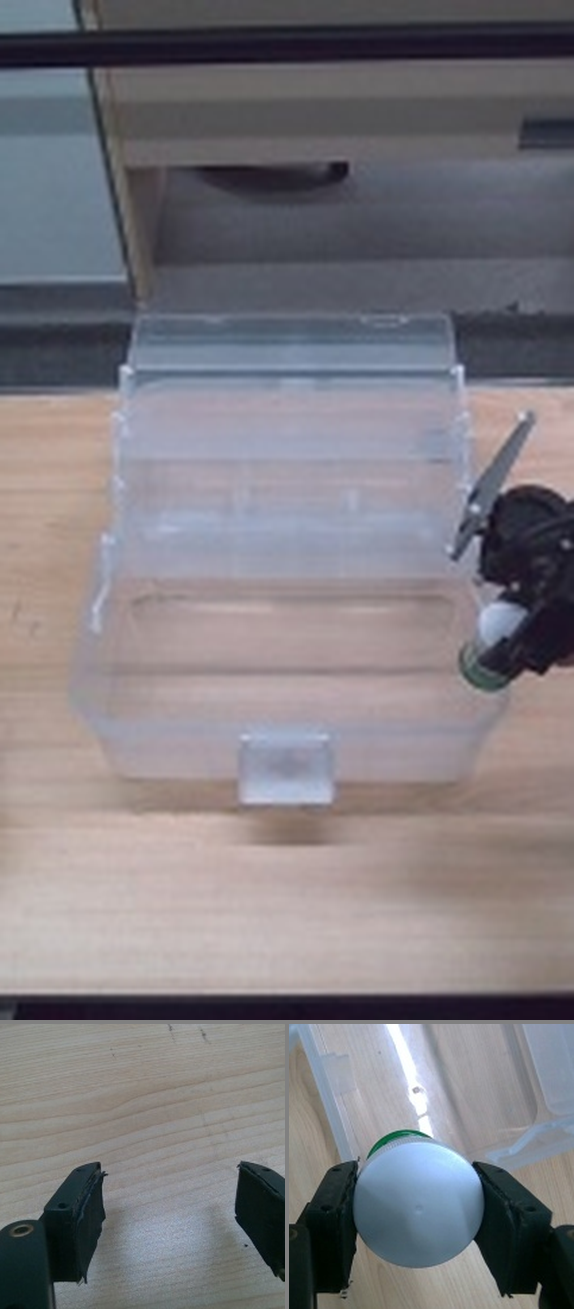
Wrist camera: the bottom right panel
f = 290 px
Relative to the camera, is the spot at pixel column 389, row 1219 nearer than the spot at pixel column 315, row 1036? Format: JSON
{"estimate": true}
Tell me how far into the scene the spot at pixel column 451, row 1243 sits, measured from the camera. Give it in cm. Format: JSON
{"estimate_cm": 9.1}
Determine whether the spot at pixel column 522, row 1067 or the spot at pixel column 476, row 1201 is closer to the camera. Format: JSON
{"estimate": "spot at pixel column 476, row 1201"}
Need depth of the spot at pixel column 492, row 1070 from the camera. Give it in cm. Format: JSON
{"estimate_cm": 28.8}
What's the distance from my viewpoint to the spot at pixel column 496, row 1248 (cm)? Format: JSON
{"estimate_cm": 8.5}
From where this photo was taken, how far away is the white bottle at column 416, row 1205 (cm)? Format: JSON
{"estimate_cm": 8.7}
